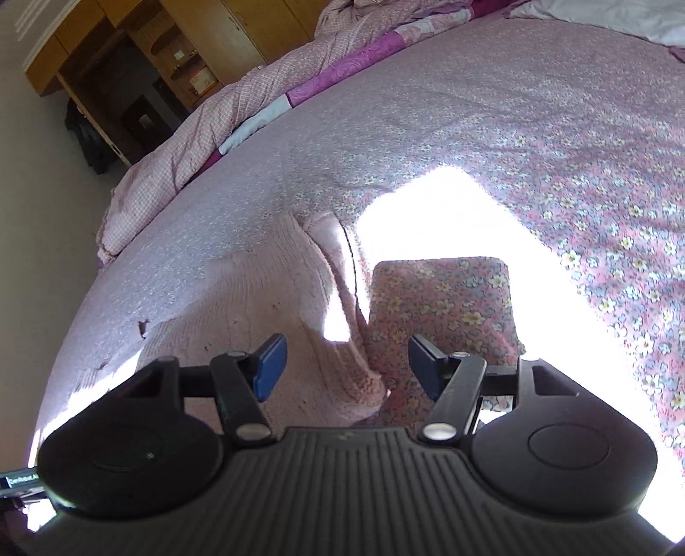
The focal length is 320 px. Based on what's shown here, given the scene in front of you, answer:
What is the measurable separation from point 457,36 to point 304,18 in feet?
6.596

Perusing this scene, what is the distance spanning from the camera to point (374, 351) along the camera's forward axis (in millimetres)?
184

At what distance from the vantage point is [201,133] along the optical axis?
90.1 centimetres

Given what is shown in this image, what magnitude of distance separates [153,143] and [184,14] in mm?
1489

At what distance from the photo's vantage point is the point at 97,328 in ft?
1.708

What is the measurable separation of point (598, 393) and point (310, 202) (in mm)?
319

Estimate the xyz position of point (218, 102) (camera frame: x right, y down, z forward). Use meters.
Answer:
(-0.428, -0.536, 0.891)

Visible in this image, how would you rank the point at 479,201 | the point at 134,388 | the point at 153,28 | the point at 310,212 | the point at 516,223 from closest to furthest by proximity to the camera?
the point at 134,388 → the point at 516,223 → the point at 479,201 → the point at 310,212 → the point at 153,28

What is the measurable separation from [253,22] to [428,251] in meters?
2.664

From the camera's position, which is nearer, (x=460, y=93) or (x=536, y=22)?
(x=460, y=93)

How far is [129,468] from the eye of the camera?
3.8 cm

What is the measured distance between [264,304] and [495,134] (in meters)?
0.268

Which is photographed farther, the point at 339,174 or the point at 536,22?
the point at 536,22

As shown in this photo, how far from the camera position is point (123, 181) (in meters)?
1.081

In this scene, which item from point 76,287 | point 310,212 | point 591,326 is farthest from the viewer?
point 76,287

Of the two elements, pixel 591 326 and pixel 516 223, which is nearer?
pixel 591 326

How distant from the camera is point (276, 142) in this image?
64.8 cm

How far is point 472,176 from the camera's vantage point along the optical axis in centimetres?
24.5

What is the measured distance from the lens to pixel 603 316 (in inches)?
4.72

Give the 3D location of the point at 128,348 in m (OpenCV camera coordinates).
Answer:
(-0.300, 0.115, 0.349)

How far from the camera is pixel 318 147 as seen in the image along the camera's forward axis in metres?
0.474

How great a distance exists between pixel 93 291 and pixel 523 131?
3.801ft

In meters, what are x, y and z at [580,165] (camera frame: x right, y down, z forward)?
(0.180, -0.077, 0.189)
